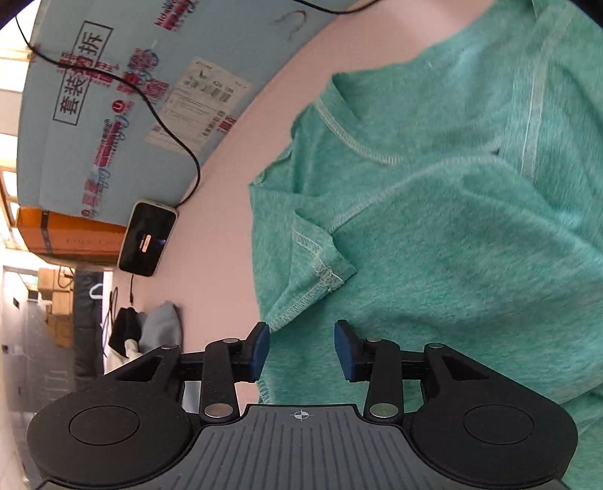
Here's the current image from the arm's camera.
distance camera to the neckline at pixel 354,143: 17.5 cm
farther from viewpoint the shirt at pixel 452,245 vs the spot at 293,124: The spot at 293,124
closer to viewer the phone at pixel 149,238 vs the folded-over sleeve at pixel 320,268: The folded-over sleeve
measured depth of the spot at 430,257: 13.4 cm
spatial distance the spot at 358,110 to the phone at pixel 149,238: 37.7 cm
